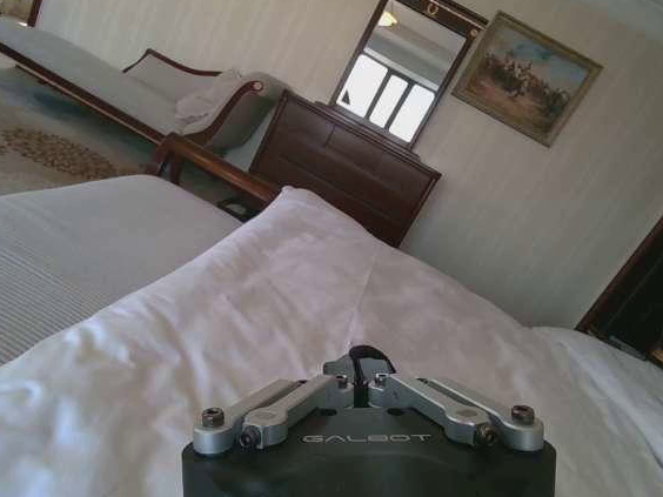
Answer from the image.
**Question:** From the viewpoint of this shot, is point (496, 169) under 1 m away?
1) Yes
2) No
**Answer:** 2

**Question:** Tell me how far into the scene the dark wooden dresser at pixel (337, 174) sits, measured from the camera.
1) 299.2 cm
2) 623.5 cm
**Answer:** 1

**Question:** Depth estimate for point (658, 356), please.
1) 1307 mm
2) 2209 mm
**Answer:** 2

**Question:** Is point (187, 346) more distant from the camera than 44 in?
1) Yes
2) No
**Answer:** 2

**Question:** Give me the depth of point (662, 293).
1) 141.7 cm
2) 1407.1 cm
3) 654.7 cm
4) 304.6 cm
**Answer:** 4

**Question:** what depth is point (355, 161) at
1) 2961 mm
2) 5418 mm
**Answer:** 1

